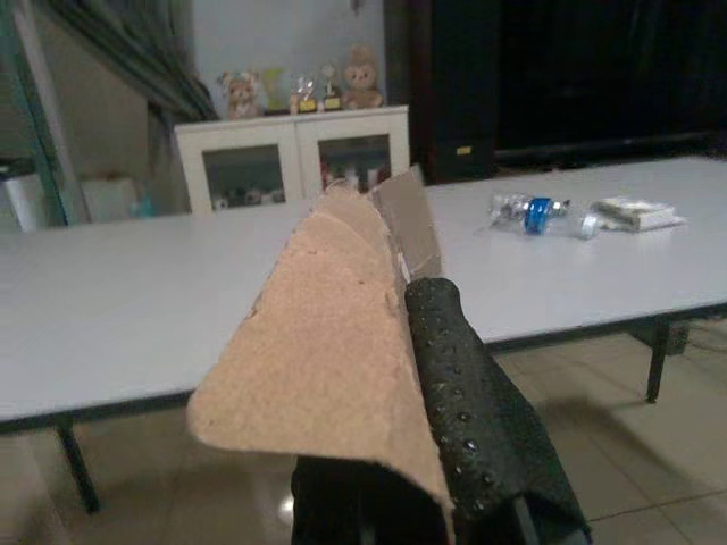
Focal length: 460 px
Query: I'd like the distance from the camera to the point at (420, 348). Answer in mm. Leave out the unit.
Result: 71
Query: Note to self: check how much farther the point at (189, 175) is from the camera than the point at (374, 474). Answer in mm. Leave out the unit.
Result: 1246
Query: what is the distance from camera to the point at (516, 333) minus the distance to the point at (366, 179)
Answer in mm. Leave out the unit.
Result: -1051
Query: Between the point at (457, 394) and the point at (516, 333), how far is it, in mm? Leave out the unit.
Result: 343
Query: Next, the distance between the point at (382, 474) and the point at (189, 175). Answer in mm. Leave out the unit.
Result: 1379
